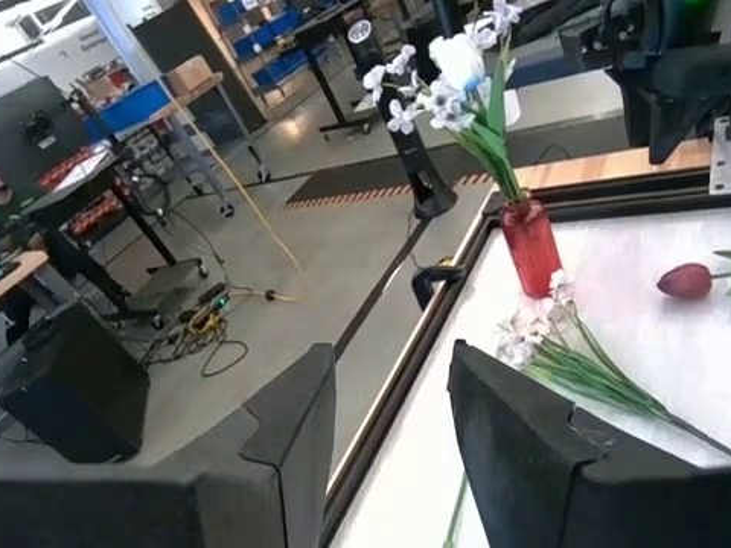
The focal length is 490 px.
Q: how far is the point at 63,128 from the point at 591,98 in real life
Tell me briefly.
A: Estimated: 10.1 feet.
Q: how far is the point at 725,439 from the point at 274,69 in real life
Tell me briefly.
A: Estimated: 20.2 feet.
Q: how far is the point at 725,276 from the point at 614,121 in real life
Tell me briefly.
A: Estimated: 7.8 feet.
Q: which of the point at 725,276 and the point at 63,128 does the camera see from farther away
Answer in a sentence.
A: It would be the point at 63,128.
Q: In this image, which is closer: the point at 145,127 or the point at 614,121? Tell me briefly.
A: Looks like the point at 614,121.
Q: How much more depth does the point at 274,69 have than the point at 591,98? Tell me briefly.
A: Just about 9.8 feet.
